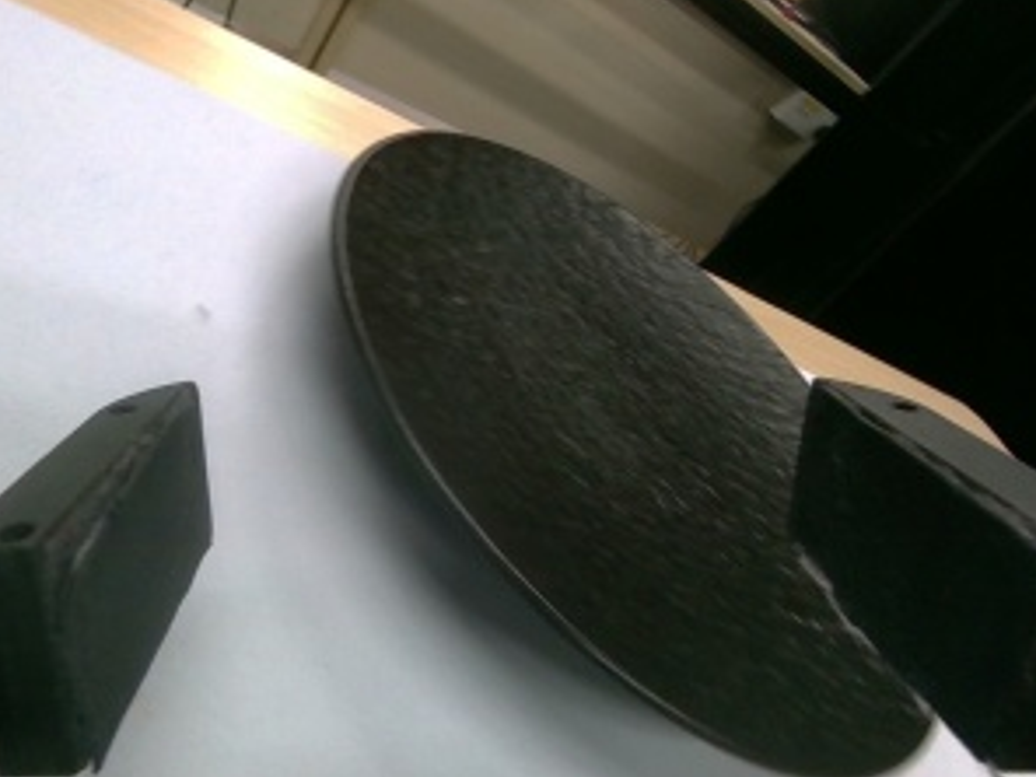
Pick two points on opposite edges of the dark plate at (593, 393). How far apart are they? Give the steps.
Actual size ≈ 19.5 cm
Edges: (363, 157), (911, 751)
Apparent size = √((911 - 363)² + (751 - 157)²) = 808 px
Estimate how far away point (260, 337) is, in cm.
17.3
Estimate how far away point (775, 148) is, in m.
1.694
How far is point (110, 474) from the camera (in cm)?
7.2
